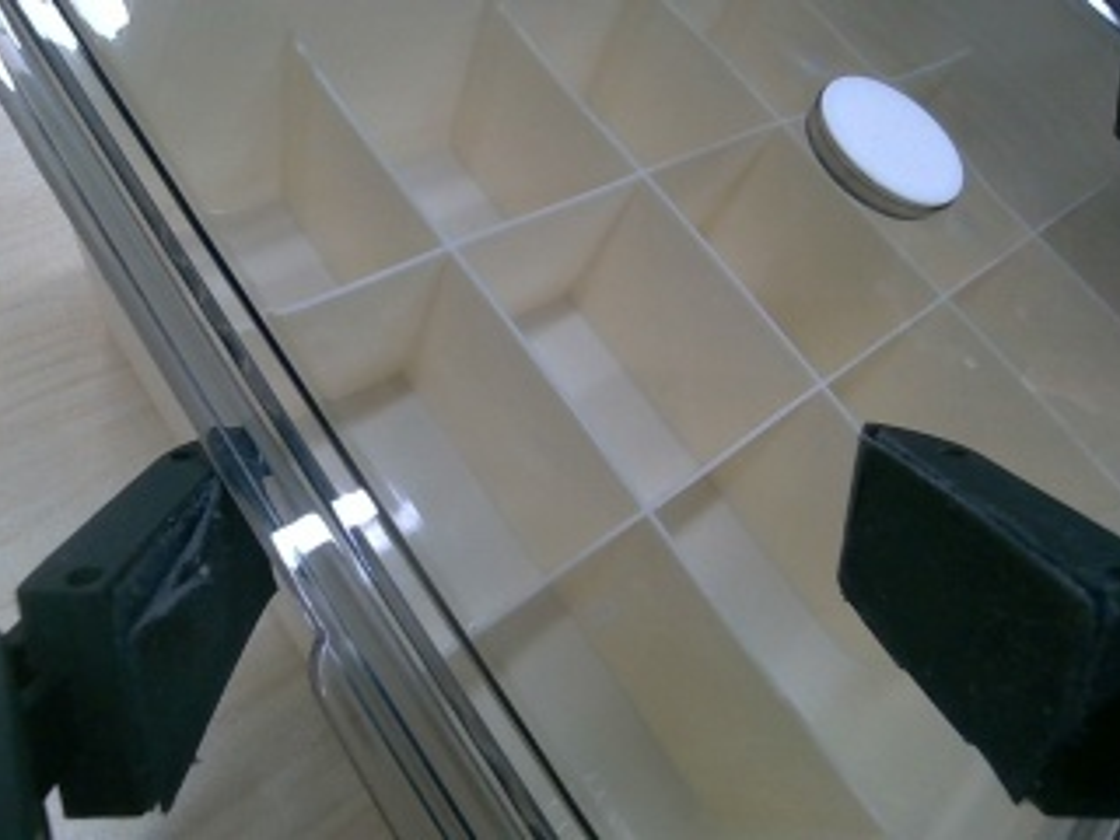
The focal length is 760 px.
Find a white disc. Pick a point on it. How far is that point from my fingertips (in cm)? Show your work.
Where the fingertips would meet: pixel (544, 470), depth ≈ 11.4 cm
White disc: pixel (883, 145), depth ≈ 15.7 cm
Ahead = object depth - fingertip depth = 15.7 - 11.4 = 4.3 cm
Right of the fingertips ≈ 7.4 cm
Down from the fingertips ≈ -6.5 cm
Straight-line distance = √(ahead² + right² + down²) = √(4.3² + 7.4² + (-6.5)²) = 10.7 cm
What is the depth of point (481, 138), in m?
0.214
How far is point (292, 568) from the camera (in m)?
0.079
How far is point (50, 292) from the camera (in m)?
0.174
